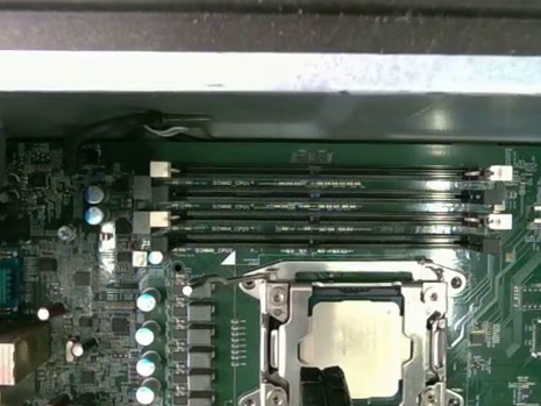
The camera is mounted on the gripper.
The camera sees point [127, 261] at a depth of 0.208 m.
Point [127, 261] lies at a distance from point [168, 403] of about 0.067 m.
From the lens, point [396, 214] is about 0.204 m away.
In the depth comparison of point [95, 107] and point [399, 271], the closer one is point [95, 107].
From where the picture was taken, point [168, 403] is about 0.210 m away.
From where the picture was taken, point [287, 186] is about 0.205 m away.
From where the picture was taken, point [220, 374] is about 0.209 m away.
